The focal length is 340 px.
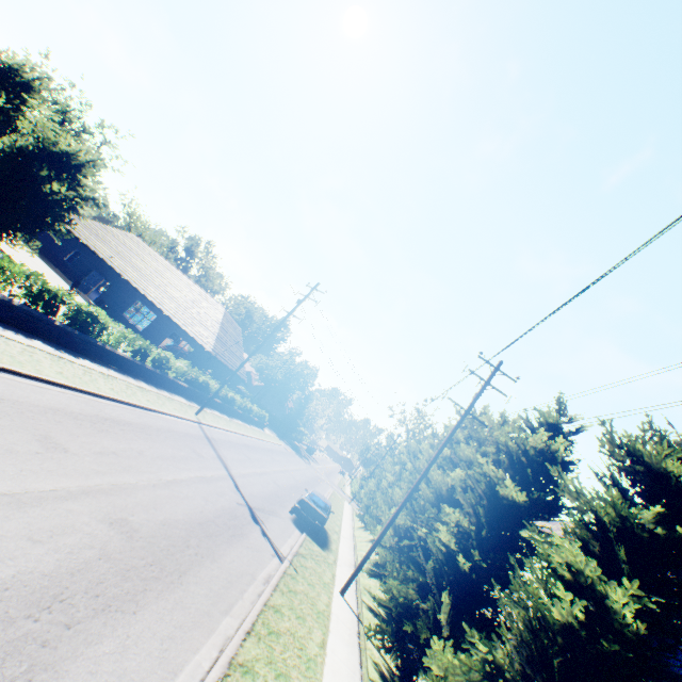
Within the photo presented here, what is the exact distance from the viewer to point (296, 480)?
2997 cm

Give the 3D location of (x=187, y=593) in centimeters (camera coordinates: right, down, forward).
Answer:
(-310, 508, 688)

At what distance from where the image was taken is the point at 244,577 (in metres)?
9.10

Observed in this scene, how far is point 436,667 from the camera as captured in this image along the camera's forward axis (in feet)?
20.9

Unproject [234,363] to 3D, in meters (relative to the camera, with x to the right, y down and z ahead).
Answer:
(-11.15, 2.41, 35.88)

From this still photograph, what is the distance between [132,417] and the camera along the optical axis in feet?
43.3

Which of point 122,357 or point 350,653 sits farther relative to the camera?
point 122,357

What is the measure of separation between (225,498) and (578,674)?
1118 cm

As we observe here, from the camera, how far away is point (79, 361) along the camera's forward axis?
1378 cm

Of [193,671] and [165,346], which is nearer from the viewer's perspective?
[193,671]

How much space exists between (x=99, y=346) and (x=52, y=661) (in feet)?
46.7

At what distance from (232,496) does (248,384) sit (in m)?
62.6

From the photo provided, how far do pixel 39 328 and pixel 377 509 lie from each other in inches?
931

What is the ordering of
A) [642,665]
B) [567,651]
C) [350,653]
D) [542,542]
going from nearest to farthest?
[642,665] → [567,651] → [542,542] → [350,653]

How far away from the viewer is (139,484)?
914cm

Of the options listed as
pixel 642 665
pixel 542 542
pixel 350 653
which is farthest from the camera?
pixel 350 653

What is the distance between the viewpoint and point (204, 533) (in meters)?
9.48

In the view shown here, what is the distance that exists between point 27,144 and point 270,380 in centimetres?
5597

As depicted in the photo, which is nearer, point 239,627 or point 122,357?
point 239,627

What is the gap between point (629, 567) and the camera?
623 cm

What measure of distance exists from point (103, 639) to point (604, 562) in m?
8.54

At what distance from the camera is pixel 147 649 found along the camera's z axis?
16.9ft

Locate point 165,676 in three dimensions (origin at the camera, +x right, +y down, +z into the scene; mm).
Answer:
(-2570, 4914, 5000)
